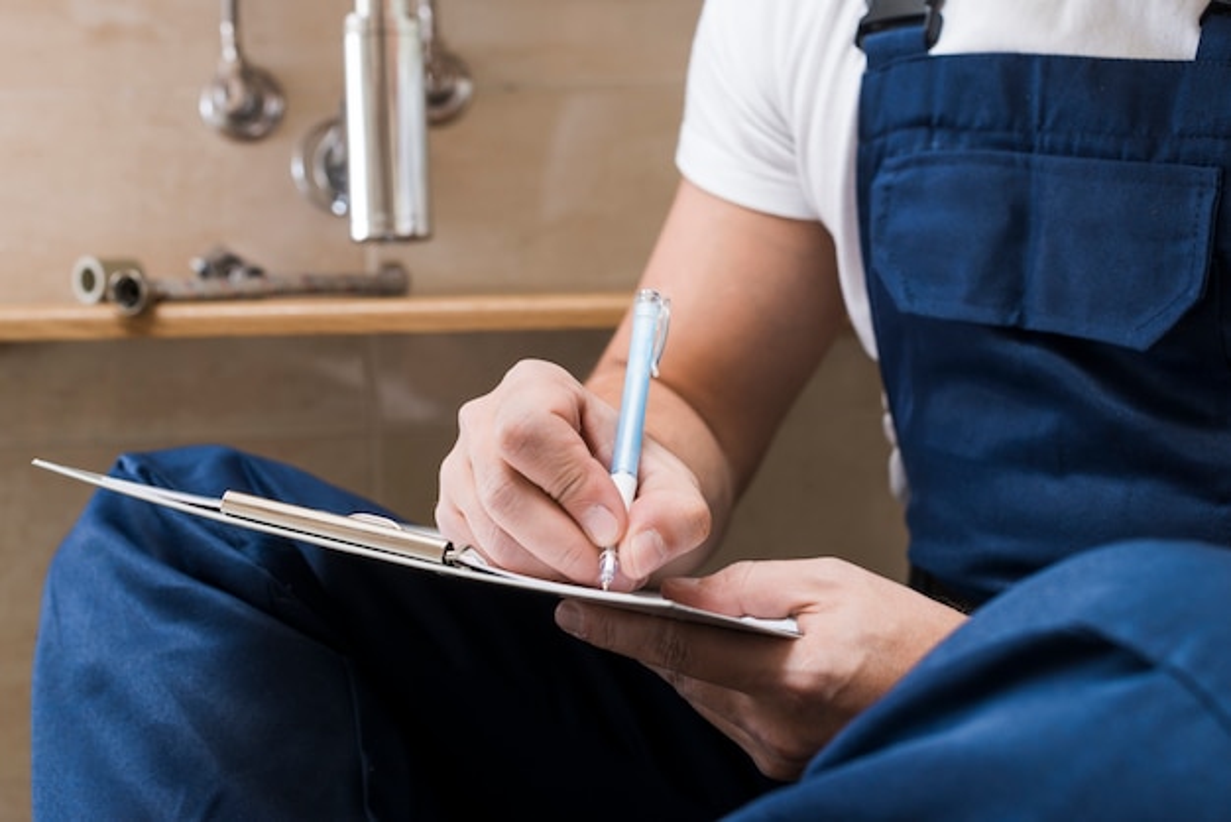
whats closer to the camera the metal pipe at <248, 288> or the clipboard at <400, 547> the clipboard
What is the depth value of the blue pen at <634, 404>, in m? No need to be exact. approx. 0.90 metres
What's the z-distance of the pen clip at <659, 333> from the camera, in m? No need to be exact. approx. 0.93 metres
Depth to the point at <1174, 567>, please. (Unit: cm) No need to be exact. approx. 67 centimetres
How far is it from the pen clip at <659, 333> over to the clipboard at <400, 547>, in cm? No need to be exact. approx. 17 centimetres
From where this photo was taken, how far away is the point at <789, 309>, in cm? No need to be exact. approx. 122 centimetres
